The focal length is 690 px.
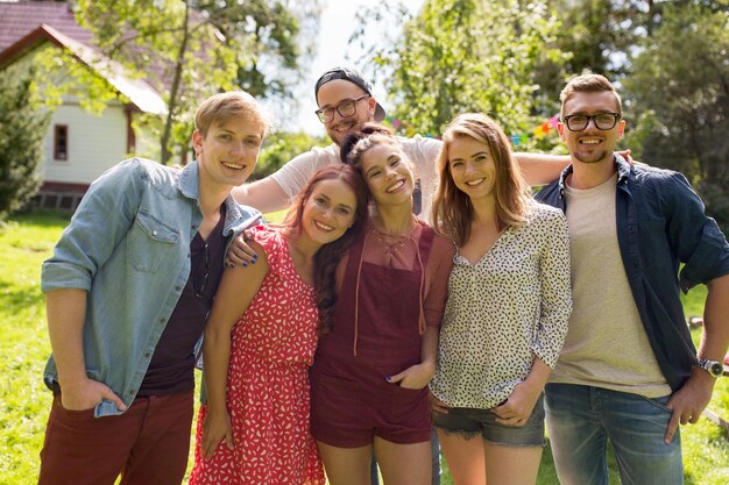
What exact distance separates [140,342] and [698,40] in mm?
17896

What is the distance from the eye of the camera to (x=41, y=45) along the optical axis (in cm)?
2136

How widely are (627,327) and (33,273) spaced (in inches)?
423

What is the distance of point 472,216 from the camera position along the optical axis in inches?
124

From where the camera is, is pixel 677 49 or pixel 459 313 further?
pixel 677 49

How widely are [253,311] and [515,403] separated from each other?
115cm

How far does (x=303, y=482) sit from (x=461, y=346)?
94 centimetres

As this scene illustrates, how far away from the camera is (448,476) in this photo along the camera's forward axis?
4988 millimetres

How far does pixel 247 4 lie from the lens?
13375 mm

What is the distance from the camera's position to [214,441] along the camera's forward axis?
2949mm

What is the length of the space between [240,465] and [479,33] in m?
6.70

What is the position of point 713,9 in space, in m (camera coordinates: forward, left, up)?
(20.36, -10.36, 6.92)

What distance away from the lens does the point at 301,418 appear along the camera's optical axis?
9.84 feet

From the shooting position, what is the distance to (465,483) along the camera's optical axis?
10.2 feet

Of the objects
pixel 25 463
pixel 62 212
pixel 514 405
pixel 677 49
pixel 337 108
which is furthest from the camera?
pixel 62 212

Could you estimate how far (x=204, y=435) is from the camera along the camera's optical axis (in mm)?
2988

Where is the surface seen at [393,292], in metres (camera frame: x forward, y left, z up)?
(2.99, -0.12, -0.22)

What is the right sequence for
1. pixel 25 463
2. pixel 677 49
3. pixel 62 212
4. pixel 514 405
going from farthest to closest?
pixel 62 212
pixel 677 49
pixel 25 463
pixel 514 405

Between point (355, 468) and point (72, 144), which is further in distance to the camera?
point (72, 144)

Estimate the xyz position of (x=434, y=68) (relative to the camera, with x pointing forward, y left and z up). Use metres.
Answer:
(8.13, -0.84, 2.07)

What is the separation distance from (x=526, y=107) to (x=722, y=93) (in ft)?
37.1

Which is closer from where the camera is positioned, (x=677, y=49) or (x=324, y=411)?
(x=324, y=411)

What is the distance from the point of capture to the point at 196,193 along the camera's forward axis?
2789 millimetres
